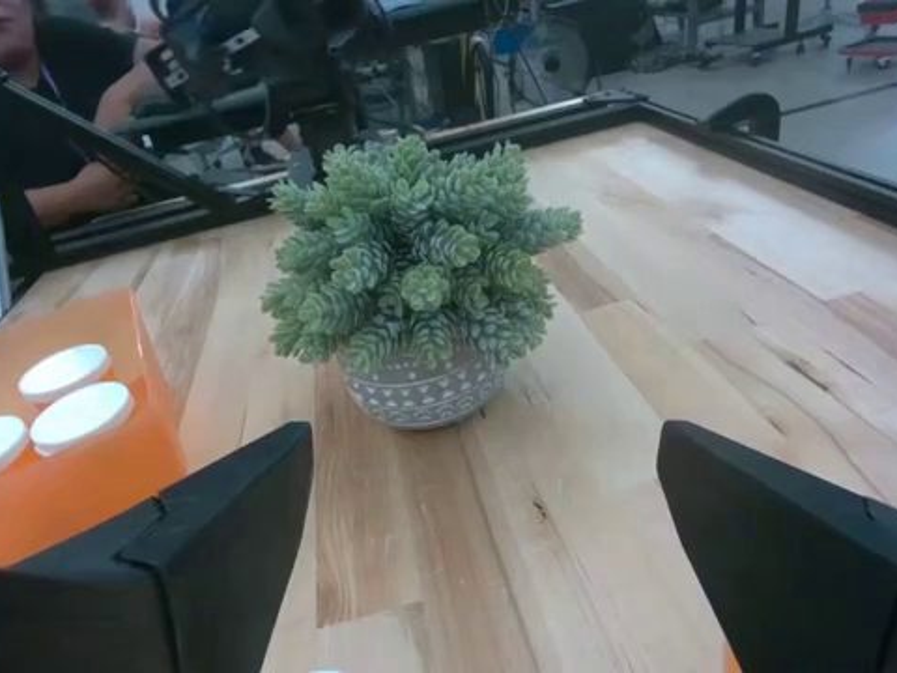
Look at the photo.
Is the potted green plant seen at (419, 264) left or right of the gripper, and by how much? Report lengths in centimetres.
Left: 1.5 cm
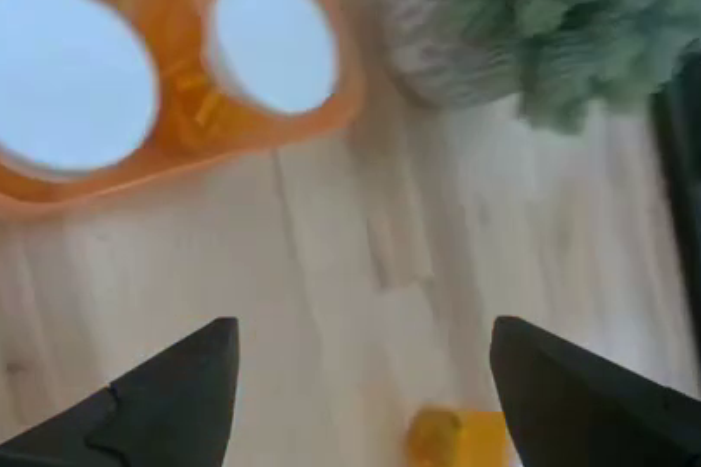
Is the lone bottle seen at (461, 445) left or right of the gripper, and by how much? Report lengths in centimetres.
Right: 5.9 cm
